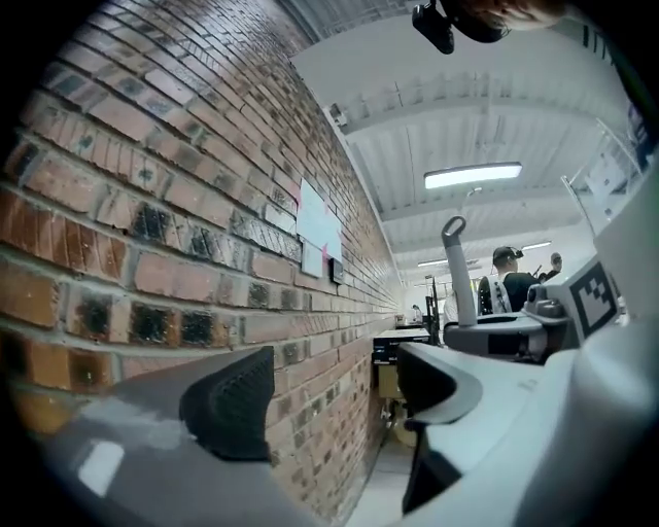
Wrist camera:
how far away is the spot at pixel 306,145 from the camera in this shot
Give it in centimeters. The spot at pixel 306,145 sits about 50.5 centimeters away.
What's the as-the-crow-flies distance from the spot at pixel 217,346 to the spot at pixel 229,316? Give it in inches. My estimate is 1.9 inches.
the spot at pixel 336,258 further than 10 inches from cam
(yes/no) yes
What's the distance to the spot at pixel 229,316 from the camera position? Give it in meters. 0.210 meters from the camera.
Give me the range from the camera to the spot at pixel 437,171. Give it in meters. Roughly 1.201 meters.
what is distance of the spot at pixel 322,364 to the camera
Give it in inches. It's about 16.2 inches away.
